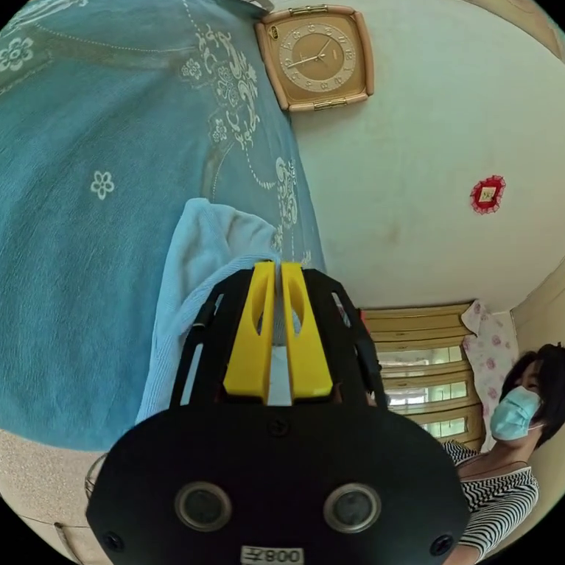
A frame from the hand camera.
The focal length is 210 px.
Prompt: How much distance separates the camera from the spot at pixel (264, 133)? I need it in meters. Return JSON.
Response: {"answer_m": 0.474}

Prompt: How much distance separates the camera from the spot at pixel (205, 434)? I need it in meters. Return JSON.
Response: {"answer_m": 0.046}

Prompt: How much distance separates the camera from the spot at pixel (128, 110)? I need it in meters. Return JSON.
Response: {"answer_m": 0.121}

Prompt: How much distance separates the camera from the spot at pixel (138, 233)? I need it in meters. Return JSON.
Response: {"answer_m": 0.162}

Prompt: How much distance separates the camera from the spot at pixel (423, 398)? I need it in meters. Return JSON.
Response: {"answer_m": 1.620}

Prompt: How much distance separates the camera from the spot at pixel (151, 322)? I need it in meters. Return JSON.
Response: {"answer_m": 0.176}

